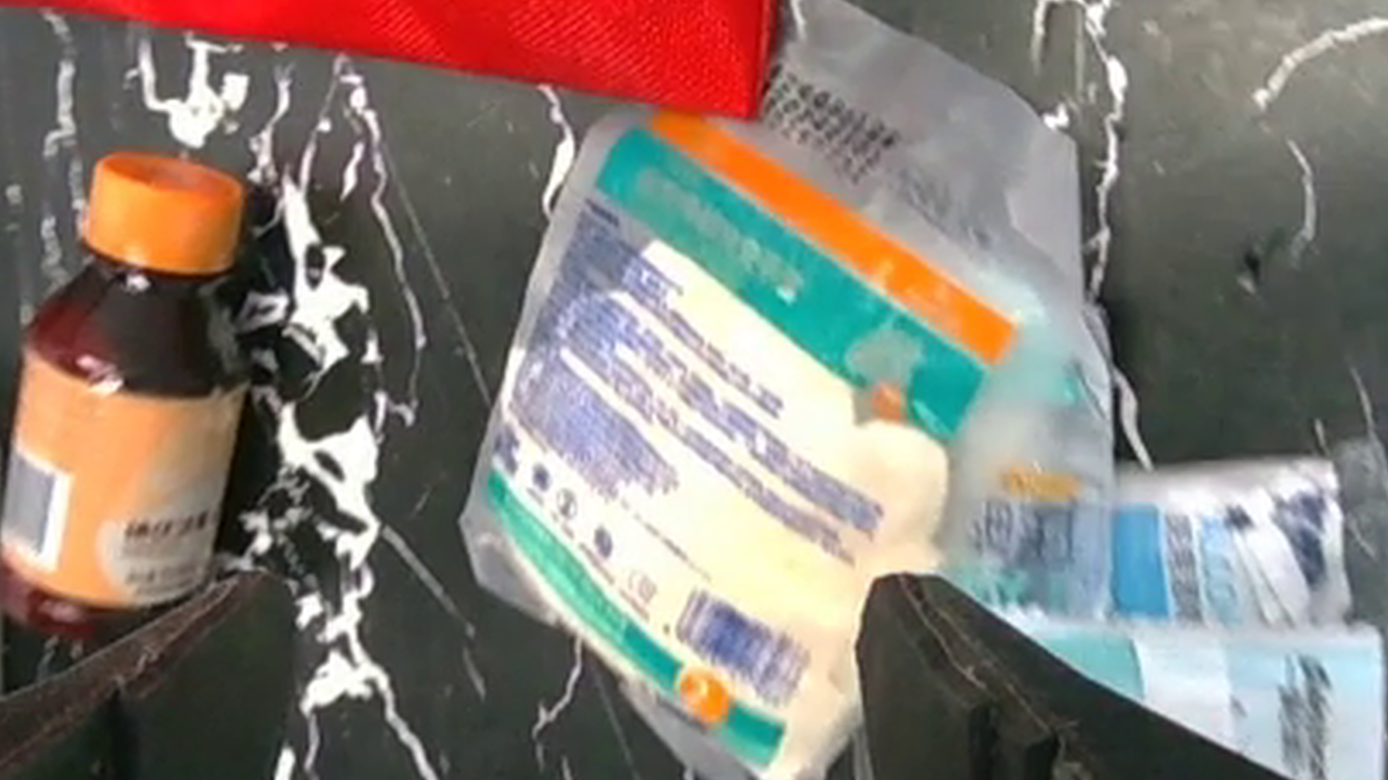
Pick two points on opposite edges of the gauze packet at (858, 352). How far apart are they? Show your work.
Physical size ≈ 11.7 cm
Endpoints: (593, 649), (1056, 132)
Size in the image = √((1056 − 593)² + (649 − 132)²) = 694 px
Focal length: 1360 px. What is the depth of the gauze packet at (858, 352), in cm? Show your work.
Depth = focal length × physical size / size in the image = 1360 × 11.7 / 694 = 22.9 cm
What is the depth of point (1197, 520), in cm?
19.3
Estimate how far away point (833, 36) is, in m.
0.22
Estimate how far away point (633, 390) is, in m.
0.23
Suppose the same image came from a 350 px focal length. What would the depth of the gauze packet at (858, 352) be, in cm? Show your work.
Depth = focal length × physical size / size in the image = 350 × 11.7 / 694 = 5.9 cm
